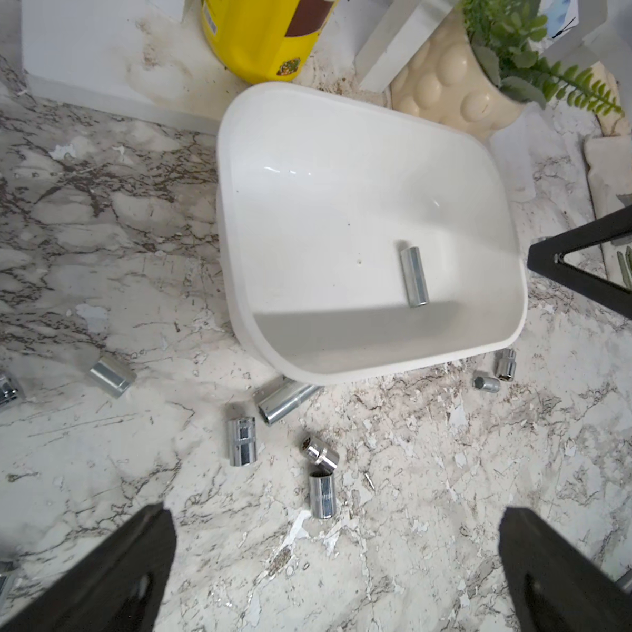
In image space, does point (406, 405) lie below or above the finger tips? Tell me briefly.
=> Point (406, 405) appears above the finger tips in the image.
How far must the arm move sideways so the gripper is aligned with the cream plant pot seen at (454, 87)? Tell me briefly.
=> Looks like 91 mm right.
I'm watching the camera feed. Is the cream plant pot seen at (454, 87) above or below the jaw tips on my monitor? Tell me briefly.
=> The cream plant pot seen at (454, 87) appears above the jaw tips in the picture.
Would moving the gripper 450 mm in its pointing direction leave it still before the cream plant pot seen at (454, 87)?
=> nope
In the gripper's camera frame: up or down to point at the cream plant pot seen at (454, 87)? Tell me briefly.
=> Up, in the camera frame.
